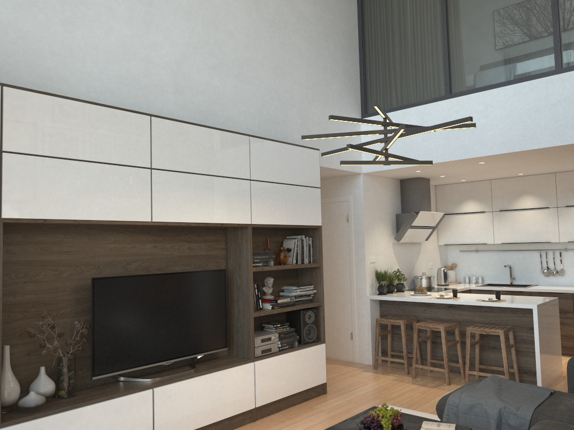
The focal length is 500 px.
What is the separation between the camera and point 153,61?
13.5ft

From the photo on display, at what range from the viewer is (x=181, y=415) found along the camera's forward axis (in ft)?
12.1

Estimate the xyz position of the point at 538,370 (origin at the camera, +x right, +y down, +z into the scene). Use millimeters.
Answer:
(2475, 1528, 4883)

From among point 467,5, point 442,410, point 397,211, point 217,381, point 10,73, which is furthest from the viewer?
point 397,211

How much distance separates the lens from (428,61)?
5.82 meters

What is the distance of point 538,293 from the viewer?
658 centimetres

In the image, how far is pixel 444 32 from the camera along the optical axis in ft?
18.6

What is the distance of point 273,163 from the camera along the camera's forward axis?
4.60 metres

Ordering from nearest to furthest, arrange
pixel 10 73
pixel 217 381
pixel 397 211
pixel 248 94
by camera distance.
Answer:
pixel 10 73
pixel 217 381
pixel 248 94
pixel 397 211

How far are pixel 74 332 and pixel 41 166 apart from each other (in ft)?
3.92

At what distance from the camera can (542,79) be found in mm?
4942

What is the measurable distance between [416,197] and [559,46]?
2602mm

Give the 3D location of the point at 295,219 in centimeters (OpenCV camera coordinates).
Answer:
(8, 4, 478)

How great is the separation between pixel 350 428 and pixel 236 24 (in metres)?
3.74

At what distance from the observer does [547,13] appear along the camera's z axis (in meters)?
4.98

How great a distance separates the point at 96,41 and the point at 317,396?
3.74 metres

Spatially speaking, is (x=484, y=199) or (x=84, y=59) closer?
(x=84, y=59)

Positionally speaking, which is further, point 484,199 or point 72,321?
point 484,199

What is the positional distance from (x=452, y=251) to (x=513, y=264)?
954 millimetres

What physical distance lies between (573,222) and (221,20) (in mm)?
5166

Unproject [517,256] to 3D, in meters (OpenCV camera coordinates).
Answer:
(3.40, 0.61, 7.32)

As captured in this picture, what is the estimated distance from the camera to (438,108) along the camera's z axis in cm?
567
